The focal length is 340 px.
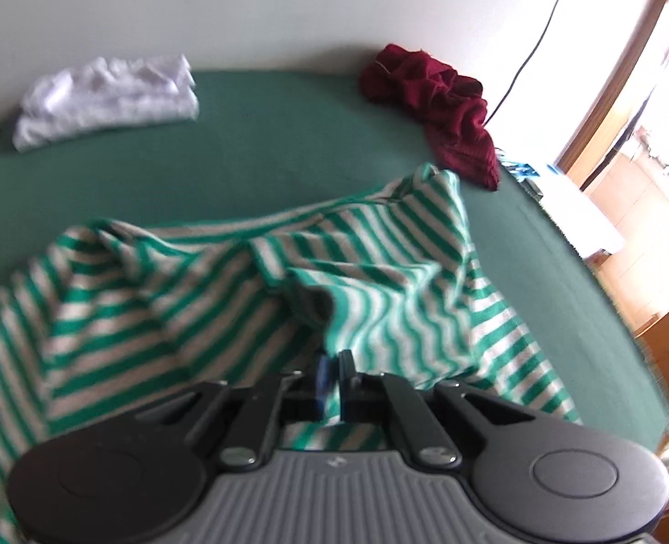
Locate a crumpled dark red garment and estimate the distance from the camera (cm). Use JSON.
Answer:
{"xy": [443, 104], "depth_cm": 52.6}

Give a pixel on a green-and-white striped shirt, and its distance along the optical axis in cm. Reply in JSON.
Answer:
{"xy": [219, 291], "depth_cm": 21.7}

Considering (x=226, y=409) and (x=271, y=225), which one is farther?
(x=271, y=225)

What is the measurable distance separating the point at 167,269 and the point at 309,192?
16.9 cm

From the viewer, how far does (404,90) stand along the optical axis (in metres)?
0.511

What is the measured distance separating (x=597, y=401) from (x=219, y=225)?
15.73 inches

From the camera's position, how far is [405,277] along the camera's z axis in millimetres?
223

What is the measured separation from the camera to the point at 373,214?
0.278 meters

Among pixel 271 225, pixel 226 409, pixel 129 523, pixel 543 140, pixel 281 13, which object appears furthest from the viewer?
pixel 543 140

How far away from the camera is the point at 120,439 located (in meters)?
0.061

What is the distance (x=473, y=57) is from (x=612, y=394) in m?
0.771

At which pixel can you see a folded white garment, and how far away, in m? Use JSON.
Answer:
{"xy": [105, 99], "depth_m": 0.309}

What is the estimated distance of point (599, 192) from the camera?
196.2 cm

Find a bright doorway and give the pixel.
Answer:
(639,154)

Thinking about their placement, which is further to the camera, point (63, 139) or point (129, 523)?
point (63, 139)

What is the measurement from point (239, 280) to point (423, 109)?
1.539 feet

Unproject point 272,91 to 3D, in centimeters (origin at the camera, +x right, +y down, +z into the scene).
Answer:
(-9.7, -28.1, 47.2)

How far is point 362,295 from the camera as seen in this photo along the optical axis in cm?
19.8

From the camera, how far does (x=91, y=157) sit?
281mm

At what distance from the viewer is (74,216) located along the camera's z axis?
0.760ft

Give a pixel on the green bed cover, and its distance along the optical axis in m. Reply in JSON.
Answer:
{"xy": [238, 154], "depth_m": 0.343}

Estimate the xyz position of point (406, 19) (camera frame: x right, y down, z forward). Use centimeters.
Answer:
(14.3, -51.0, 53.9)
